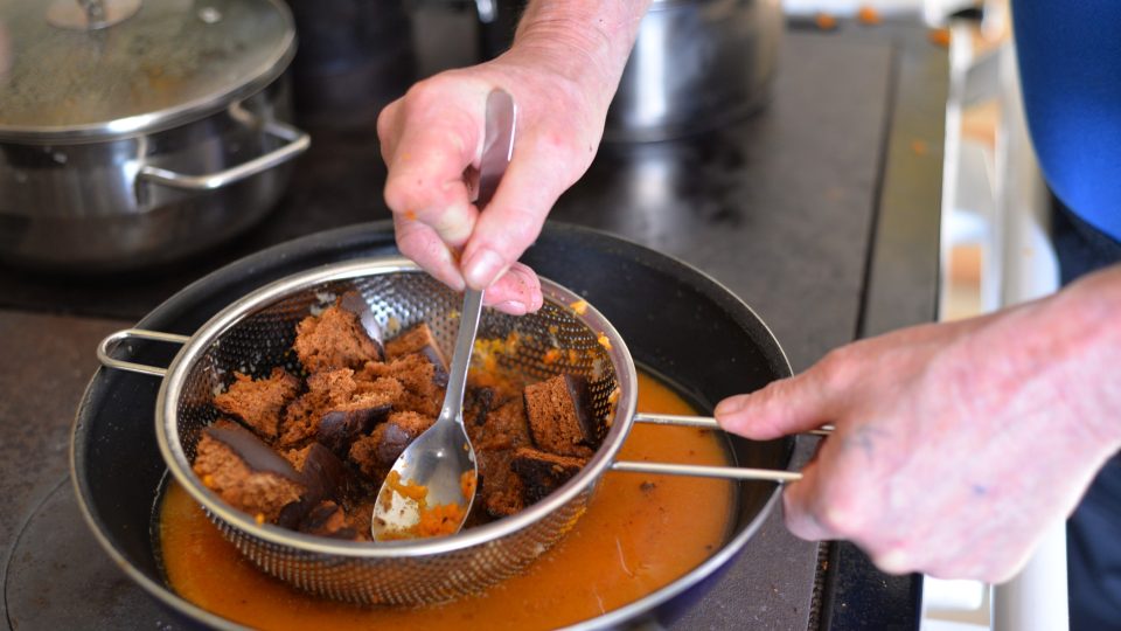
Which one is less deep in the scene, the sieve rim at (387, 547) or the dark bread chunk at (334, 401)?
The sieve rim.
Give me a length estimate for the sieve rim at (387, 547). In cm, please. A rough figure will do.
~19 cm.
Quick one: the dark bread chunk at (334, 401) or the spoon handle at (487, 188), which is bigger?
The spoon handle.
If you measured the metal spoon at (447, 434) with a tape, what would you get along its longest side? In cm, please. A rough figure will do.
~19 cm.
